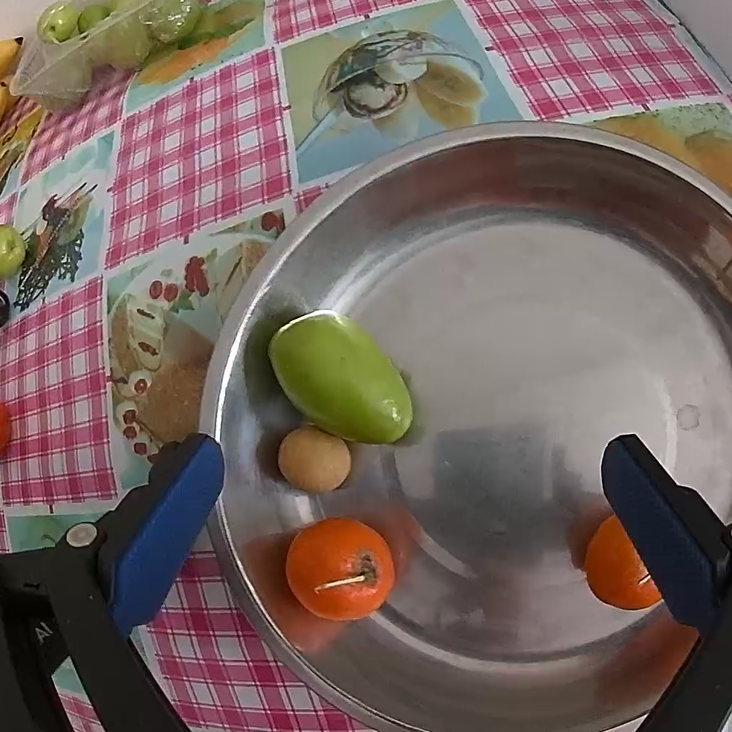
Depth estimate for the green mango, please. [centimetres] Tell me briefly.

The green mango sits about 14.7 cm away.

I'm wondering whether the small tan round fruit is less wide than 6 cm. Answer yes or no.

Yes

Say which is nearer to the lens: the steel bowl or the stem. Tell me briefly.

Looks like the stem.

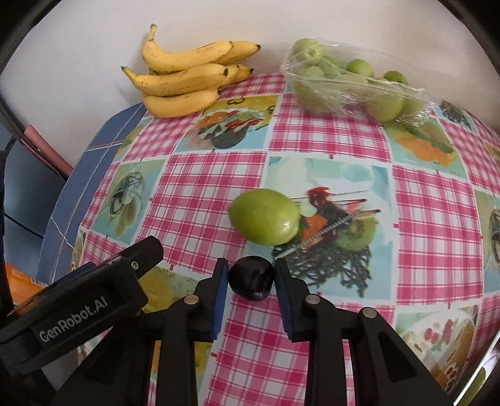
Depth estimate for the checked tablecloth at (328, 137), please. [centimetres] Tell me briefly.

The checked tablecloth sits about 16.9 cm away.

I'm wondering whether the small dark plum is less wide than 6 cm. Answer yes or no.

Yes

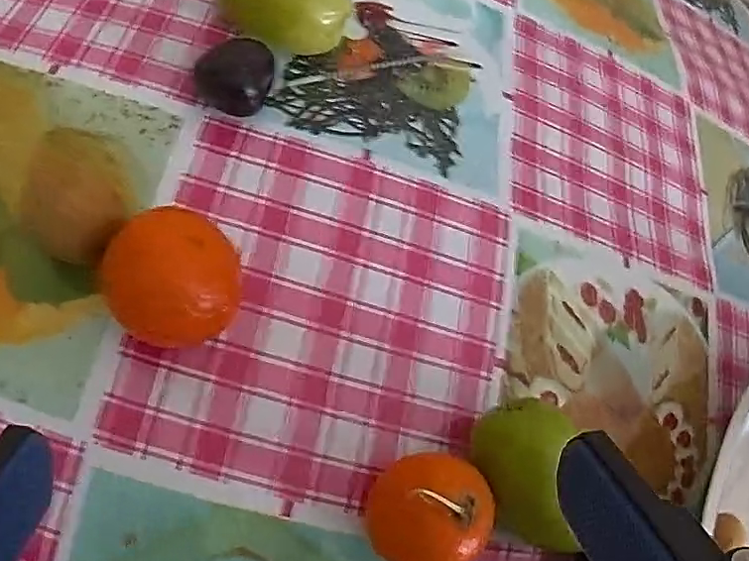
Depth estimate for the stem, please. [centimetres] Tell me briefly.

The stem sits about 15.3 cm away.

